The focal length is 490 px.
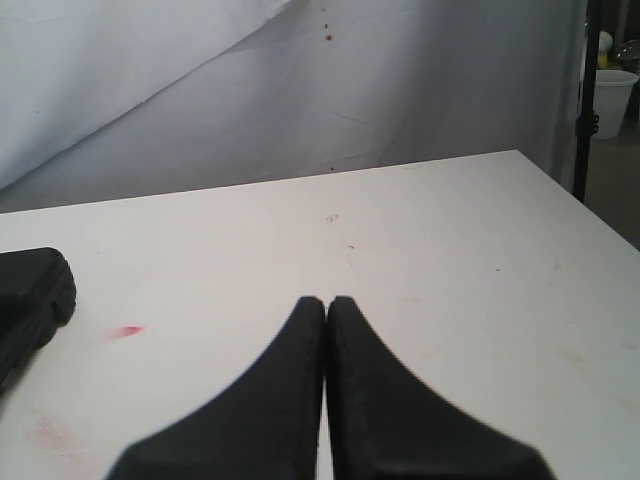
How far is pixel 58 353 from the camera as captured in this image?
426mm

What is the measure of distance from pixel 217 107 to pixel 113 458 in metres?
0.698

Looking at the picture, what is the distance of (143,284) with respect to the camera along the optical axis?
1.655 feet

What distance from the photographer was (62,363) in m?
0.416

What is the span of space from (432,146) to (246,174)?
0.376 m

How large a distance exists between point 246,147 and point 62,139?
337mm

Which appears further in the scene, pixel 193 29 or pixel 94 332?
pixel 193 29

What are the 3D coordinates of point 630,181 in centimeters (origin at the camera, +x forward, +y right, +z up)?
(209.5, 131.1, 16.4)

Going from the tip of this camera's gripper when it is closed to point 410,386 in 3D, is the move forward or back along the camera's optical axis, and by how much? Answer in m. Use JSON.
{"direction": "back", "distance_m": 0.043}

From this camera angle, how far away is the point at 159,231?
60.0 cm

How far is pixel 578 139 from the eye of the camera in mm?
941

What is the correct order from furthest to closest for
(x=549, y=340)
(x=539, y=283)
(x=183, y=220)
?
1. (x=183, y=220)
2. (x=539, y=283)
3. (x=549, y=340)

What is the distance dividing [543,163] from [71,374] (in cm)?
93.5

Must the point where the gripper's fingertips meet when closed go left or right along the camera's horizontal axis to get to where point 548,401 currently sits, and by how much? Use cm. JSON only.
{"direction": "right", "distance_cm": 15.3}

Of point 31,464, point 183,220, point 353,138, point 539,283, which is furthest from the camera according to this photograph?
point 353,138

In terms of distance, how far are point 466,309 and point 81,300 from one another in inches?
14.43

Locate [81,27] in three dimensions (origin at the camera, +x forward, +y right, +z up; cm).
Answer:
(83.7, -39.9, 32.4)

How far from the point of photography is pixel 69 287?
0.471 meters

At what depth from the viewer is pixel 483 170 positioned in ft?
2.151

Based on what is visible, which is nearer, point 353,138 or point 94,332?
point 94,332

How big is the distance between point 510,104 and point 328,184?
1.609 ft

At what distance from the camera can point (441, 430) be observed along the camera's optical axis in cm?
6.2

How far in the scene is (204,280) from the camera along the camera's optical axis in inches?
19.72

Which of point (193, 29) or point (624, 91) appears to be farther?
point (624, 91)

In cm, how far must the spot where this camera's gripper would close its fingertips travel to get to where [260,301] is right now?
34.8

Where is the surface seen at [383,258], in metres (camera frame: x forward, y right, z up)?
(0.501, 0.066, -0.039)

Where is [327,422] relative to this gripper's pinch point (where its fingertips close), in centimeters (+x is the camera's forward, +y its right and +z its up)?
(-1.2, 0.0, -1.0)
